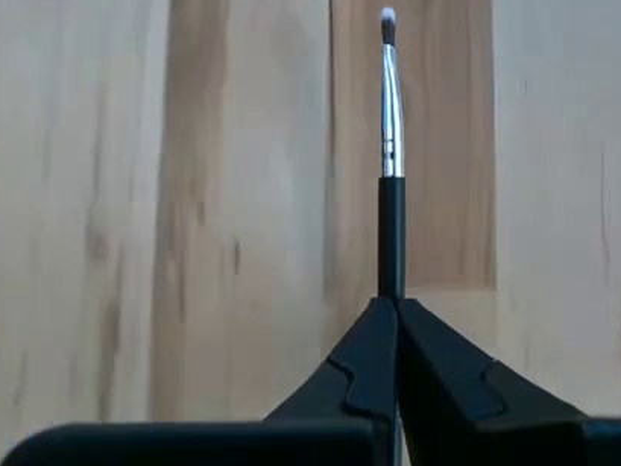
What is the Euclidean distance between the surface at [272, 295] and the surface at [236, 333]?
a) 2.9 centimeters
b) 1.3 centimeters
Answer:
b
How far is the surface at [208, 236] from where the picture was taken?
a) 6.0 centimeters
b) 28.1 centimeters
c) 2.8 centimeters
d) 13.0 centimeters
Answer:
d
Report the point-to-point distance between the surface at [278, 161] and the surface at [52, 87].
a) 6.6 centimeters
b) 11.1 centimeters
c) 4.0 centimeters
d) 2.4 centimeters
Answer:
a
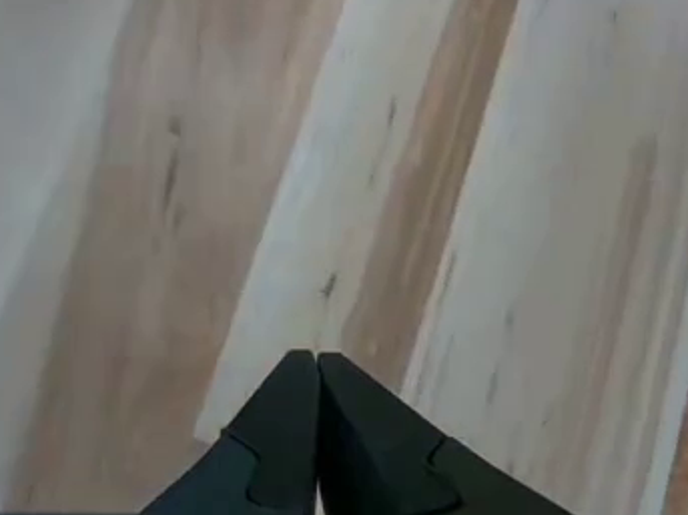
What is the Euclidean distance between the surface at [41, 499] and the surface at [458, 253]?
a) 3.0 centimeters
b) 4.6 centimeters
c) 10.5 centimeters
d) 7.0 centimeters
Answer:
c
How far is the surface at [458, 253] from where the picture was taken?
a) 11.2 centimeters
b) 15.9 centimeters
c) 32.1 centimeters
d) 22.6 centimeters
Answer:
b
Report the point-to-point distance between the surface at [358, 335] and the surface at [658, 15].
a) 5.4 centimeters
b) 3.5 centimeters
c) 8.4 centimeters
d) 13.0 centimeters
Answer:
d
